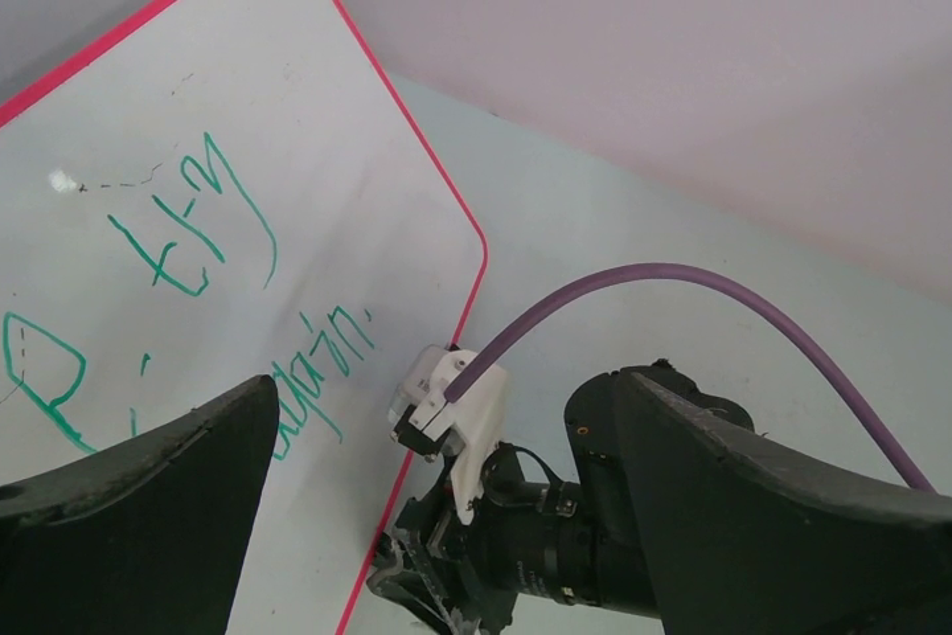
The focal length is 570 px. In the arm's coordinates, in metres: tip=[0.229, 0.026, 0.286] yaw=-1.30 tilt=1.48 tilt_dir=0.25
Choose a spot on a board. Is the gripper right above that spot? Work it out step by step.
Board: at (188, 228)
Where the gripper would land: (347, 575)
Offset right in the picture ≈ -0.109 m
Offset up in the picture ≈ 0.129 m
Picture right, in the arm's axes = (cos(yaw), sin(yaw)) = (cos(-1.30), sin(-1.30)) = (0.267, -0.964)
Picture up, in the arm's axes = (-sin(yaw), cos(yaw)) = (0.964, 0.267)
Move = offset right * picture right + offset up * picture up = -0.109 * (0.267, -0.964) + 0.129 * (0.964, 0.267) = (0.095, 0.140) m
Goal = tip + move = (0.229, 0.026) + (0.095, 0.140) = (0.324, 0.166) m
Length of the move = sqrt(0.095^2 + 0.140^2) = 0.169 m
Lined up (within 0.02 m)? 0.169 >= 0.02, so no
